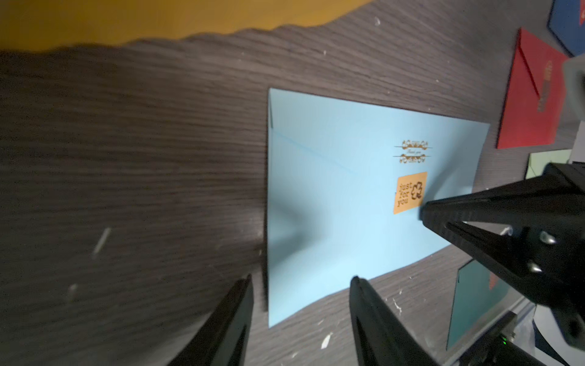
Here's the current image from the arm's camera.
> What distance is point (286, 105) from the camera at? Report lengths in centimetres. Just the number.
9.2
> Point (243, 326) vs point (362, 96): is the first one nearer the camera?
Yes
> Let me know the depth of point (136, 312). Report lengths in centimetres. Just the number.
7.8
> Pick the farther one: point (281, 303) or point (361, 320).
point (281, 303)
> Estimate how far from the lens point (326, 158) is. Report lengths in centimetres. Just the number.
10.9
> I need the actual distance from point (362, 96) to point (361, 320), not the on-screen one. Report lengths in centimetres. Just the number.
10.1
